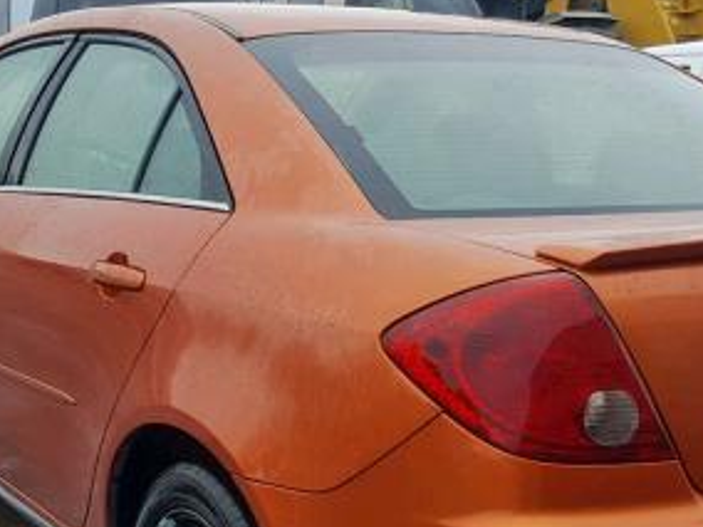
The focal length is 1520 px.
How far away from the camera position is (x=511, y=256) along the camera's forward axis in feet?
8.04

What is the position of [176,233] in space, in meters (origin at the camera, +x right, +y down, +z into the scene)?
(-0.36, -0.06, 3.17)

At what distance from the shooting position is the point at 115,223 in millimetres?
3406

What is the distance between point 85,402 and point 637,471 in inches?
57.8

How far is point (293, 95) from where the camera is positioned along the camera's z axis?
10.3 ft

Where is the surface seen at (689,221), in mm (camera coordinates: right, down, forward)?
(621, -78, 2766)

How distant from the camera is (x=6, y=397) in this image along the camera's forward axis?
12.7 feet

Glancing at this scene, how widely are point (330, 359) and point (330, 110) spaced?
0.73 m

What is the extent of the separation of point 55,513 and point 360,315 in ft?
4.67

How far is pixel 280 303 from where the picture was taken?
2723 mm

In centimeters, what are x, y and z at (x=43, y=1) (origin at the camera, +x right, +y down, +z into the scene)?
(-176, -150, 896)

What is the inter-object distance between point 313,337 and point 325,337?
36mm

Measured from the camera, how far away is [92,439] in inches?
131

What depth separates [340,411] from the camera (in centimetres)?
250

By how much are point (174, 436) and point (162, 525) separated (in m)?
0.20

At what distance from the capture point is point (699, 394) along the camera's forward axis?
2349mm

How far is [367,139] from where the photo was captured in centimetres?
302

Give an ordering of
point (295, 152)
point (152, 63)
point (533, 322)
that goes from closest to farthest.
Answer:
point (533, 322) < point (295, 152) < point (152, 63)

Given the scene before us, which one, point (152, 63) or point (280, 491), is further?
point (152, 63)

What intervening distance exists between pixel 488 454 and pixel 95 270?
1341 mm

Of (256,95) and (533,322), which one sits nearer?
(533,322)

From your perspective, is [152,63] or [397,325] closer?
[397,325]

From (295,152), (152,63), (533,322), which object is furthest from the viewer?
(152,63)
